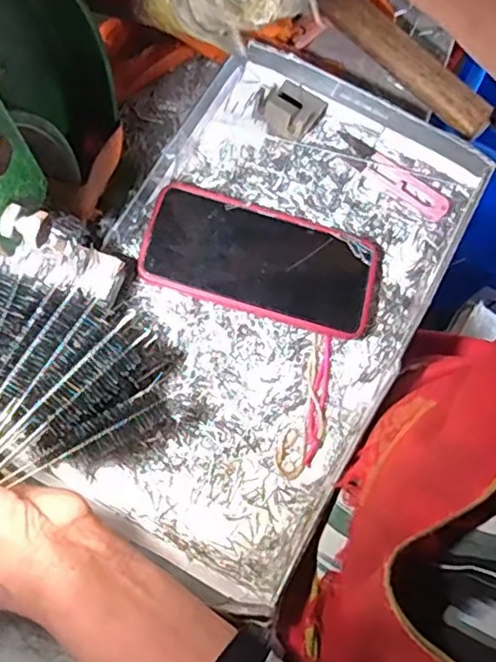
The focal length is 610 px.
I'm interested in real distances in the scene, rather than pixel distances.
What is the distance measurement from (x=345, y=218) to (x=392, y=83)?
12.5 centimetres

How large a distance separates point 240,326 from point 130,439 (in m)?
0.11

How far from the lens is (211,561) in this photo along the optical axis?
1.293 ft

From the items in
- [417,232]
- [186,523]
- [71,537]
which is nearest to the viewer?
[71,537]

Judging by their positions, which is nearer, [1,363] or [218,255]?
[1,363]

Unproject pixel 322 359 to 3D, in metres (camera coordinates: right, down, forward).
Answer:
(0.052, 0.020, 0.431)

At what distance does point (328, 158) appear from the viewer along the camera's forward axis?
471 mm

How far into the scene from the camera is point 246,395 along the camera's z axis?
0.42m

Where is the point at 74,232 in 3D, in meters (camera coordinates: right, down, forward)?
(-0.110, -0.062, 0.386)

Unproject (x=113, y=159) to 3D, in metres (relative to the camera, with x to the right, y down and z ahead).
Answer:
(-0.094, -0.120, 0.426)

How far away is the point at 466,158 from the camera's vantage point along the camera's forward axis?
1.500 feet

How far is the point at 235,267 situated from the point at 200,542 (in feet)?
0.60

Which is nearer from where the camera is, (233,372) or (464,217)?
(233,372)

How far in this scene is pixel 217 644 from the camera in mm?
311

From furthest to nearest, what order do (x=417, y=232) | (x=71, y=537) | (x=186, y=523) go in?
(x=417, y=232), (x=186, y=523), (x=71, y=537)

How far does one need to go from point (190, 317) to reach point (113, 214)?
10.0 cm

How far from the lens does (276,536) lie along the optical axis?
0.40m

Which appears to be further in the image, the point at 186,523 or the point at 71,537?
the point at 186,523

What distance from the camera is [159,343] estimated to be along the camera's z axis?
16.19 inches

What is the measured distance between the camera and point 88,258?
36.9 cm

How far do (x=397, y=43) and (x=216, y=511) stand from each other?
36.9 cm

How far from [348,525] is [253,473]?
7.0 cm

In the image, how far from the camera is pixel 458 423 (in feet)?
1.07
